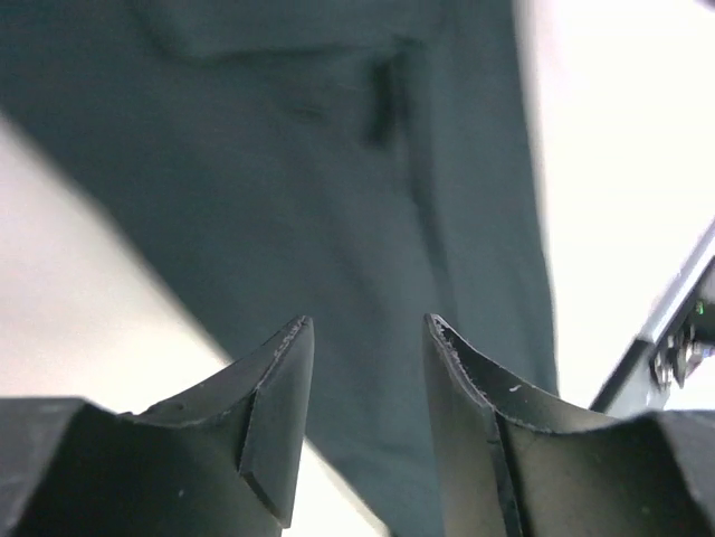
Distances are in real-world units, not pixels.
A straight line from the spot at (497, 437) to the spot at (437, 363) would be 0.05 m long.
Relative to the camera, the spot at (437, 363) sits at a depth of 0.12 m.
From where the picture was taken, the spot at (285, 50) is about 0.18 m away.
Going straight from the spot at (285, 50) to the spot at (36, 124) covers 0.09 m.
